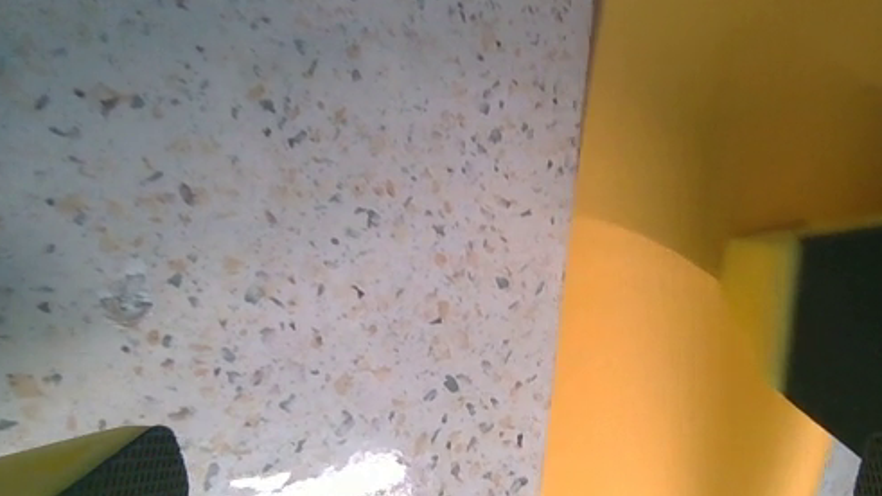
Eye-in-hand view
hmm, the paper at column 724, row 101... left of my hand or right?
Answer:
right
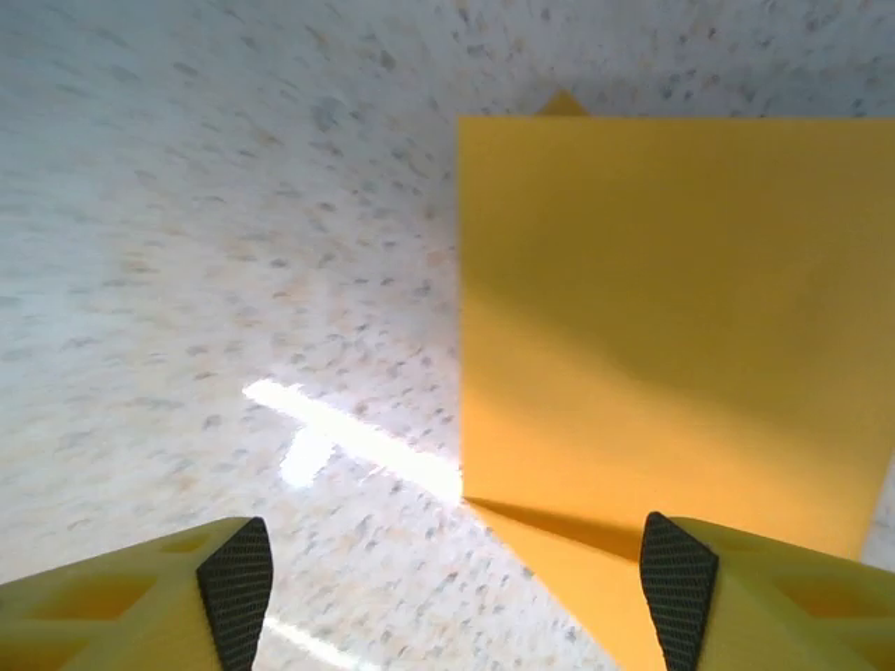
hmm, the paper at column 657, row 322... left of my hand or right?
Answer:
right
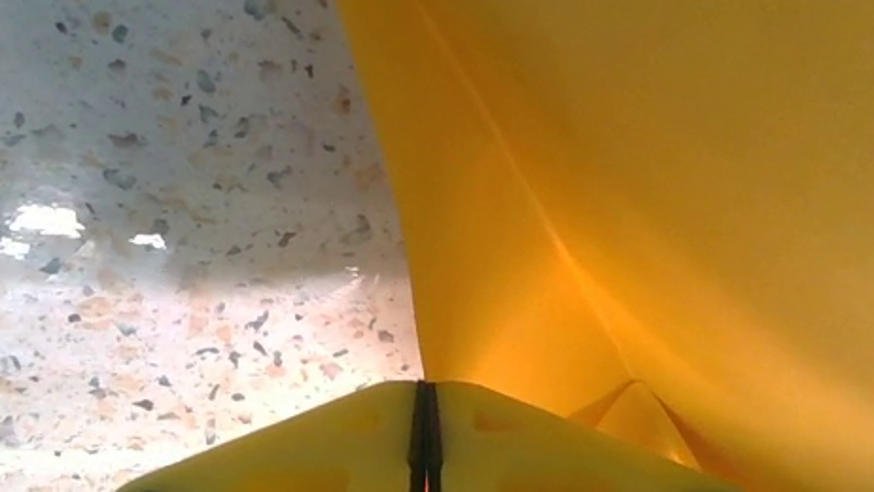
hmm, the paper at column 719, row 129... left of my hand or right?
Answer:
right
